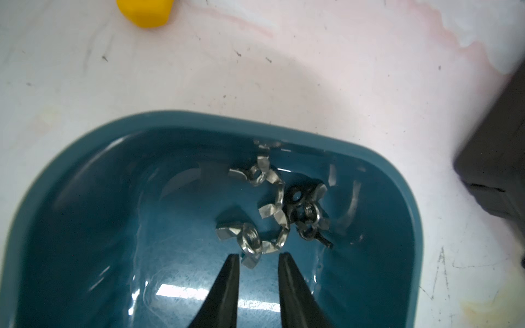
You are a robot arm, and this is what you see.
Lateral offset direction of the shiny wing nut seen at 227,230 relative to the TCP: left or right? Left
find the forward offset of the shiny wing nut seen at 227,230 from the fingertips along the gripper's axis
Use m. 0.034 m
